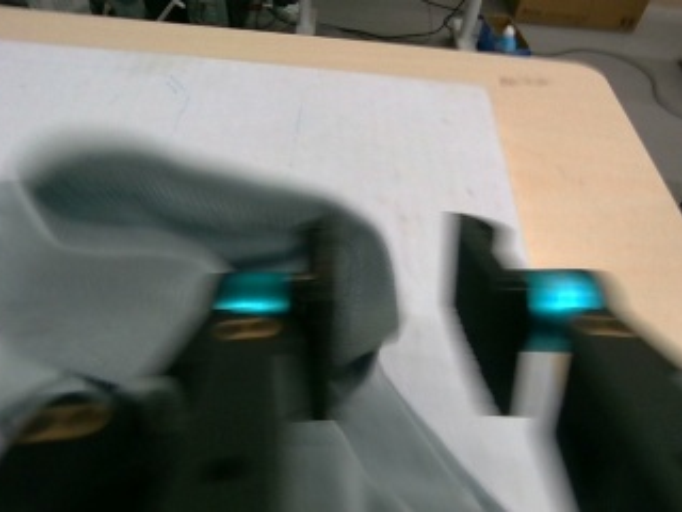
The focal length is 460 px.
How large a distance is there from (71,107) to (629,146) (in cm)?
37.0

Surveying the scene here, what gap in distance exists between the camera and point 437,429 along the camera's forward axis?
172mm

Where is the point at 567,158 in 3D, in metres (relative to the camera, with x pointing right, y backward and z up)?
(0.153, -0.308, 0.065)

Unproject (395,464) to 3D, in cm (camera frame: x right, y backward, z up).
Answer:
(1.8, -15.6, -7.0)

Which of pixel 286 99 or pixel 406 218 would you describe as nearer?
pixel 406 218

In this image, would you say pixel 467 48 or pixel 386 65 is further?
pixel 467 48

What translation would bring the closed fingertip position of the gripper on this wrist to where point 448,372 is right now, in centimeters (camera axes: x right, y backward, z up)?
(3.2, -7.4, -4.1)

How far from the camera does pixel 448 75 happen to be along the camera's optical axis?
14.28 inches

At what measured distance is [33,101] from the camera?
0.936ft

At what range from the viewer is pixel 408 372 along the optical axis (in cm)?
18.6

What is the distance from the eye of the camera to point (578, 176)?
0.297m

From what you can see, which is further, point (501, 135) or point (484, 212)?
point (501, 135)

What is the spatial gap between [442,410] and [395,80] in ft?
0.769

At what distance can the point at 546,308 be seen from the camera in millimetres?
77

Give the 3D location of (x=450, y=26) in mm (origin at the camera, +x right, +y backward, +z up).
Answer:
(432, -1803, 901)

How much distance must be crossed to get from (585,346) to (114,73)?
13.13 inches

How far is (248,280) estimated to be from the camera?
8.3 cm

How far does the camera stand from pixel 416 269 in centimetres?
21.8

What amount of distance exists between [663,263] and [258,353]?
267 mm

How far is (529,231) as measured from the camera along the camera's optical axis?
26.3 cm

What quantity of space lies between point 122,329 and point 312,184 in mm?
124

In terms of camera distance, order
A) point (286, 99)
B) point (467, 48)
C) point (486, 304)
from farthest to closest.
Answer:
1. point (467, 48)
2. point (286, 99)
3. point (486, 304)

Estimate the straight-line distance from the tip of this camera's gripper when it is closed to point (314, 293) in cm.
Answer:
3.5

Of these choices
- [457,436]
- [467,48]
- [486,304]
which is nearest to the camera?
[486,304]

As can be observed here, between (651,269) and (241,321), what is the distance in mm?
255

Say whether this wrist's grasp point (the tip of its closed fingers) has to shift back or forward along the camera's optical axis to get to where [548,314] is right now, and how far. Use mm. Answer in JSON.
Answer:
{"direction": "back", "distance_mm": 36}

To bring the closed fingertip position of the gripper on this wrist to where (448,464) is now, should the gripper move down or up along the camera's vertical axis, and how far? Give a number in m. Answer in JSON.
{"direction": "down", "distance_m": 0.068}
